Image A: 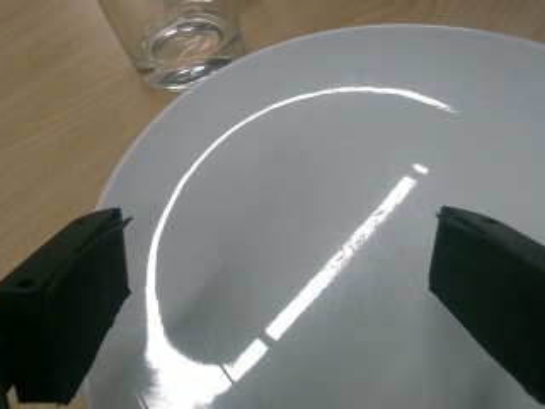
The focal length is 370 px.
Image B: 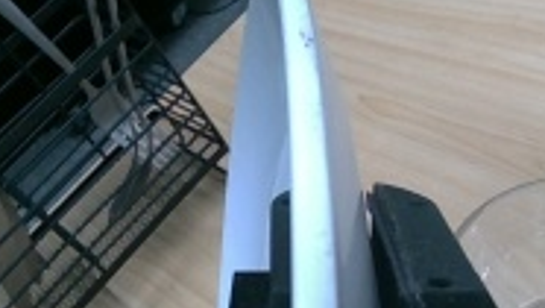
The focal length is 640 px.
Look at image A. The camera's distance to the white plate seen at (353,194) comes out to 14.2 centimeters.
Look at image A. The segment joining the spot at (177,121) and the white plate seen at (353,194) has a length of 7.8 centimeters.
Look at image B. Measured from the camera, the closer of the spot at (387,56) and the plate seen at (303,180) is the plate seen at (303,180).
